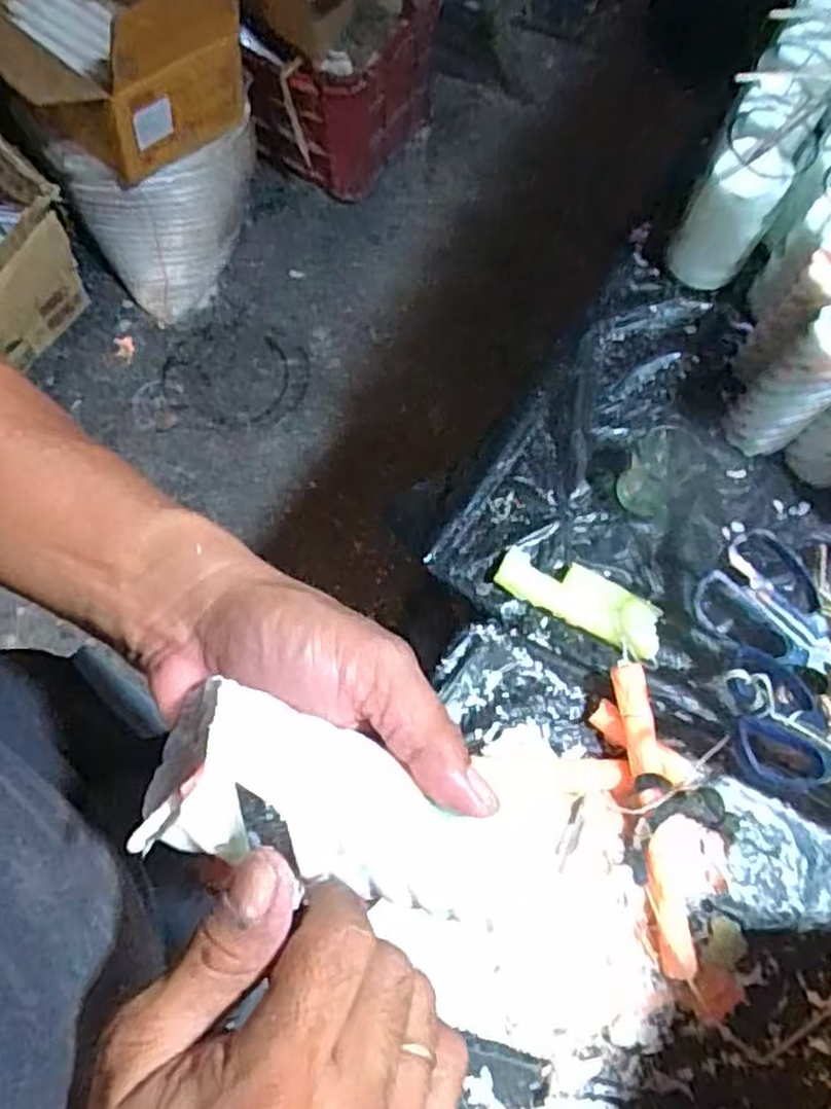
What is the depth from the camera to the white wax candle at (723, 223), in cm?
63.8
